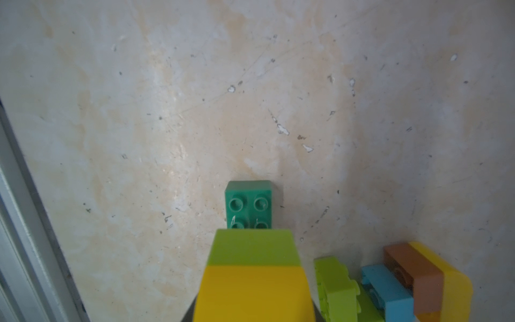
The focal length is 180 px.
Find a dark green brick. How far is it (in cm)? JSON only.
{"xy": [249, 205], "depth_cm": 12.2}
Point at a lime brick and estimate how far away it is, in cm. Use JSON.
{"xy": [252, 248], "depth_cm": 7.2}
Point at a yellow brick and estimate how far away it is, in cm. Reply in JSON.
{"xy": [253, 292], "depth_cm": 5.8}
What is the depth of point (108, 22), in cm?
11.2
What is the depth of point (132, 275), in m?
0.16
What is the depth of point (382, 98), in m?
0.12
